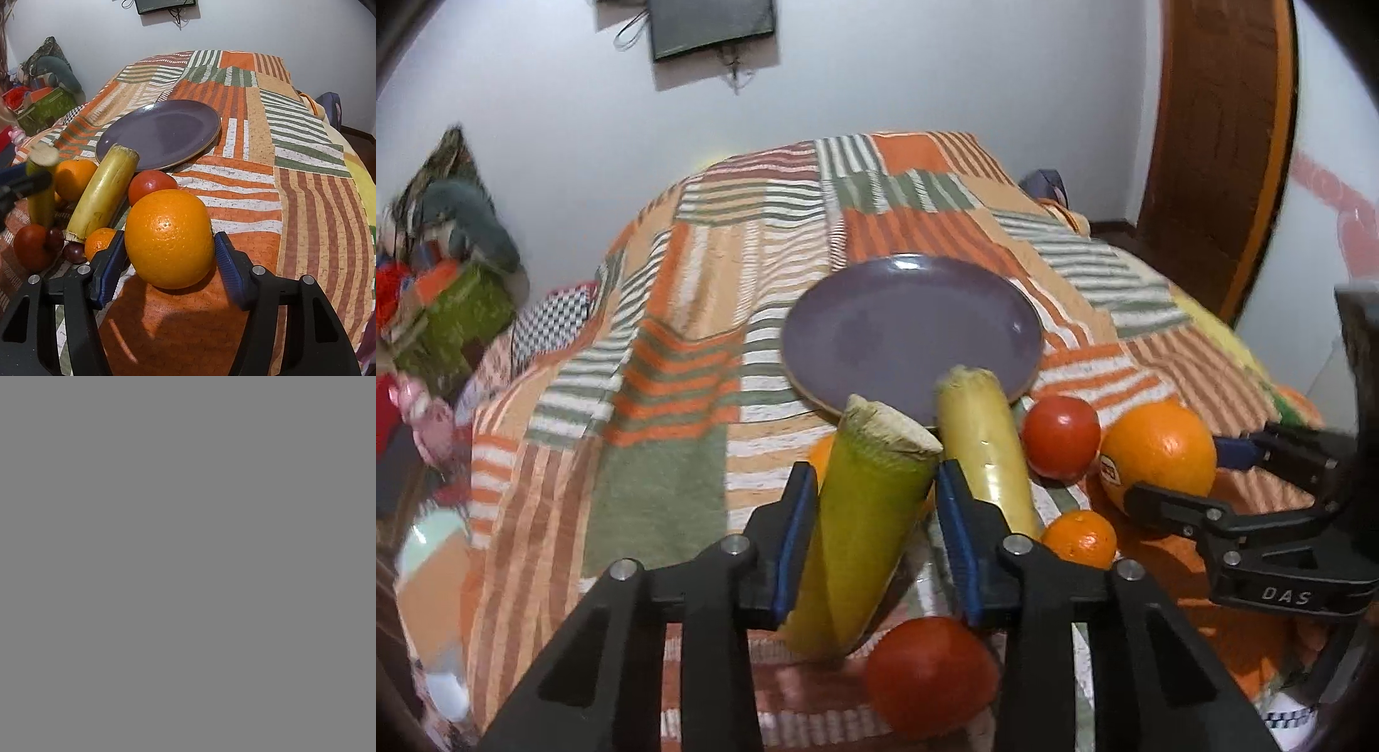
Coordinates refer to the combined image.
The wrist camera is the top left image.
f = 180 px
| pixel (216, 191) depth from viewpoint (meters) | 0.175 |
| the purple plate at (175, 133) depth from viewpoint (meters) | 0.256 |
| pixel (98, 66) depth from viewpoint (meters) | 1.086 |
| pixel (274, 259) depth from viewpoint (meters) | 0.118 |
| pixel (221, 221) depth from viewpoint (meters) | 0.148 |
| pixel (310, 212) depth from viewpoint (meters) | 0.144 |
